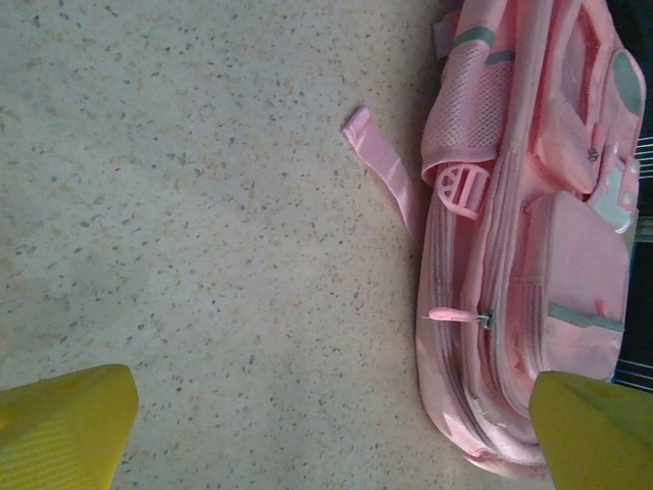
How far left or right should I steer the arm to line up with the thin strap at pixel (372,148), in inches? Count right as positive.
1.1

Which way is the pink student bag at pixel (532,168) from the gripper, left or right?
right

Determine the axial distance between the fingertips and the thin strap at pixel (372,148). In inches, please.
8.1

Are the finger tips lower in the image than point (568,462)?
no

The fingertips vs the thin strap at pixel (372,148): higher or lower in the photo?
lower

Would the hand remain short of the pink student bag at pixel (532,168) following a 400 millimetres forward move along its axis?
no

